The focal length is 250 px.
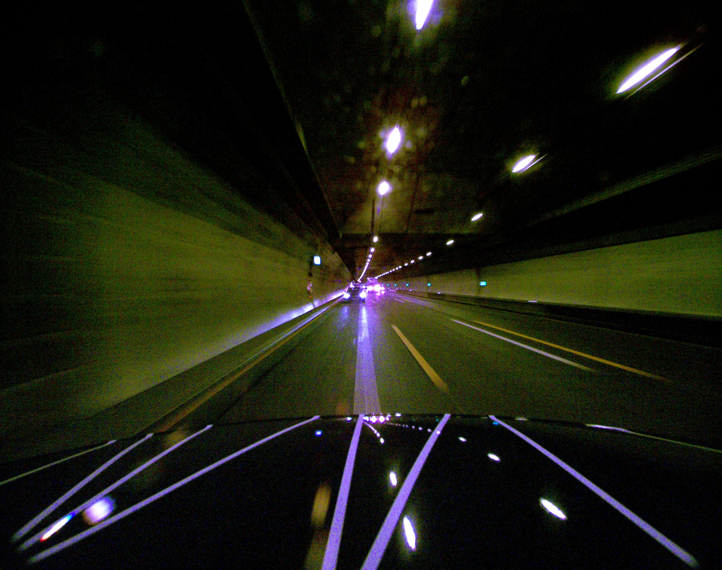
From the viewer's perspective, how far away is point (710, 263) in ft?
29.0

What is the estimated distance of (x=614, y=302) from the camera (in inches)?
475

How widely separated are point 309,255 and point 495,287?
17.3m

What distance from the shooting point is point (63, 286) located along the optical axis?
3075 millimetres

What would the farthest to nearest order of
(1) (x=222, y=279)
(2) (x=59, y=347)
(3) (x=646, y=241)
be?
1. (3) (x=646, y=241)
2. (1) (x=222, y=279)
3. (2) (x=59, y=347)

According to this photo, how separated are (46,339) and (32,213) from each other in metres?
1.42

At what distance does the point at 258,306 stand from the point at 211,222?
3.57m

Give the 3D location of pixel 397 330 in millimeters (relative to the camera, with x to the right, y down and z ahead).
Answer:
(1270, 1521, 9063)

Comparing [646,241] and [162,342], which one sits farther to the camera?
[646,241]

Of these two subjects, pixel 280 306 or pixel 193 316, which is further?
pixel 280 306

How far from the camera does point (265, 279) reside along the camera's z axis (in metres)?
9.38

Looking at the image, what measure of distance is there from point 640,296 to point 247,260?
52.7ft

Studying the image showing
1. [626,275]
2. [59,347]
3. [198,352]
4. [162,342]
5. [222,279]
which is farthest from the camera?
[626,275]

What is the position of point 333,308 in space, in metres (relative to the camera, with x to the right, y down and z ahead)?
(-2.09, 1.54, 18.60)

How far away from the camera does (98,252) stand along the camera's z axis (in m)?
3.48

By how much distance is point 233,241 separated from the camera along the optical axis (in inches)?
267

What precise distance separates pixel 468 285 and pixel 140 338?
96.1ft

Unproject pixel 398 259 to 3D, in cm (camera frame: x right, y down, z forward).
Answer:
(547, -423, 3817)

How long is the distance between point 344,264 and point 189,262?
106 feet

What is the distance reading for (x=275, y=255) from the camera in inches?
397

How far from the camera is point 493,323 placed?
970cm

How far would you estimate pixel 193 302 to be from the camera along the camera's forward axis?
17.7 ft

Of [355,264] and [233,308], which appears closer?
[233,308]
